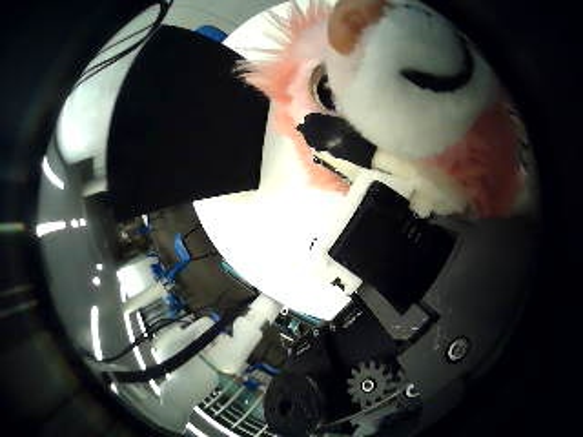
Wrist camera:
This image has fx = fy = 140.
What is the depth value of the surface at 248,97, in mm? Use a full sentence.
Along the camera's viewing axis, the surface at 248,97 is 199 millimeters out.
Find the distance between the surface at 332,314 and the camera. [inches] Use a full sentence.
In this image, the depth of the surface at 332,314 is roughly 12.4 inches.
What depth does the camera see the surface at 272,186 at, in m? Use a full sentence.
In this image, the depth of the surface at 272,186 is roughly 0.304 meters.
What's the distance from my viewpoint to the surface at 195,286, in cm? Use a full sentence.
The surface at 195,286 appears at a camera distance of 308.5 centimeters.
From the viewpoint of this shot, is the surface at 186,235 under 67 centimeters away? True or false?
false
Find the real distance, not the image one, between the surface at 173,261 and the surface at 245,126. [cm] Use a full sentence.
As the crow flies, the surface at 173,261 to the surface at 245,126 is 522.6 centimeters.
